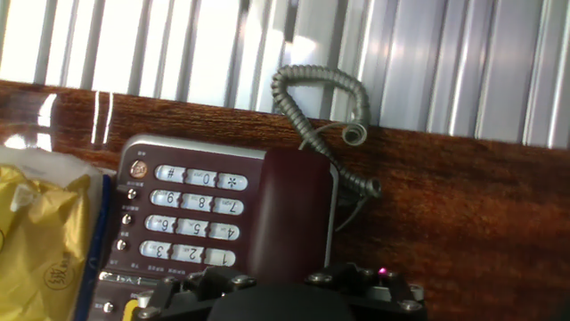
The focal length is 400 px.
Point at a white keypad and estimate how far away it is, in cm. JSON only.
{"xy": [169, 173], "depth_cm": 29.8}
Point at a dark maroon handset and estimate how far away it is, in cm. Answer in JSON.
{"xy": [291, 227], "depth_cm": 28.8}
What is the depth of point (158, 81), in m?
0.332
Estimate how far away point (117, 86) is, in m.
0.333
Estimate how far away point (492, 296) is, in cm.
32.1
